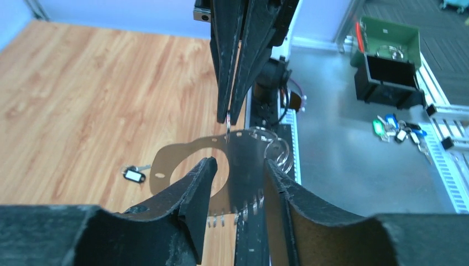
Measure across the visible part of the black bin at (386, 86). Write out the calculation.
Actual size: about 13.2 cm
Edge pixels: (386, 105), (395, 60)
Apparent size = sqrt((395 - 386)^2 + (105 - 60)^2) = 46 px
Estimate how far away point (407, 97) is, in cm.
61.9
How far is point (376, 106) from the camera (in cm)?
66.1
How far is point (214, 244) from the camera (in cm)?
44.0
